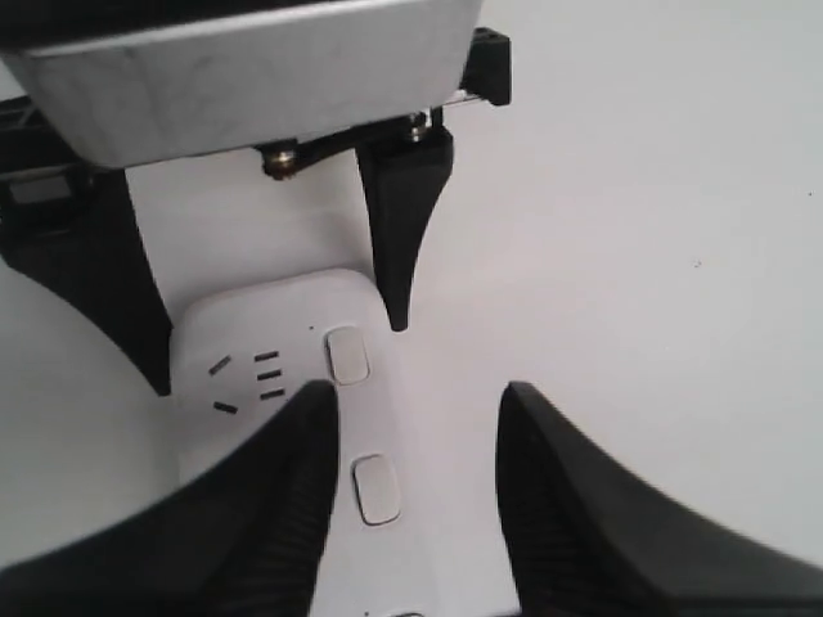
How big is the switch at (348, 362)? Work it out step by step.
Physical span ≈ 1.9 cm
Edge pixels: (341, 328), (353, 383)
Apparent span = √((353 - 341)² + (383 - 328)²) = 56 px
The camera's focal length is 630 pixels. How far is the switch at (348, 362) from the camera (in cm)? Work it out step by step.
Depth = focal length · physical span / apparent span = 630 · 1.9 / 56 = 21.4 cm
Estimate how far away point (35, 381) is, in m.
0.23
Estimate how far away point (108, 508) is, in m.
0.21
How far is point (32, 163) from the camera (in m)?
0.16
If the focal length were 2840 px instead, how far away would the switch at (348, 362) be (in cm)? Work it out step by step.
Depth = focal length · physical span / apparent span = 2840 · 1.9 / 56 = 96.4 cm
